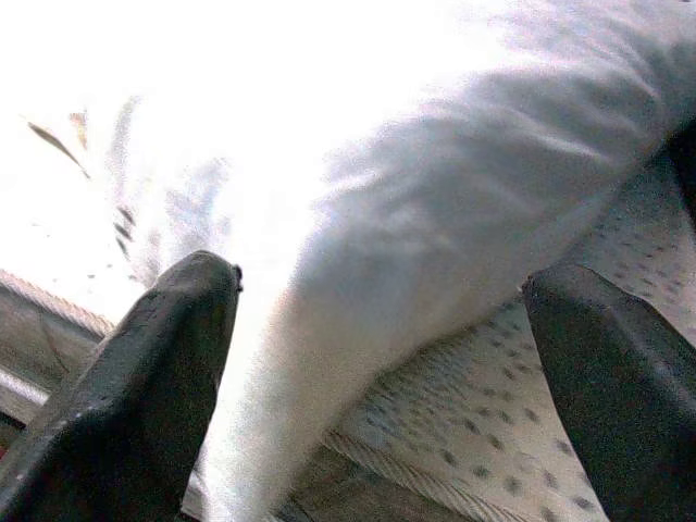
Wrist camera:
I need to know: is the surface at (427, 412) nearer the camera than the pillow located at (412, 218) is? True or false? False.
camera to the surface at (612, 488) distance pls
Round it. 7 cm.
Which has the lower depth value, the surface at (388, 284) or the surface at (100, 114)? The surface at (388, 284).
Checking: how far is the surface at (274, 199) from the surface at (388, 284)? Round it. 5 cm.
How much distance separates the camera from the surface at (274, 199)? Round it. 15 cm.
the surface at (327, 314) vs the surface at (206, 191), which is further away The surface at (206, 191).
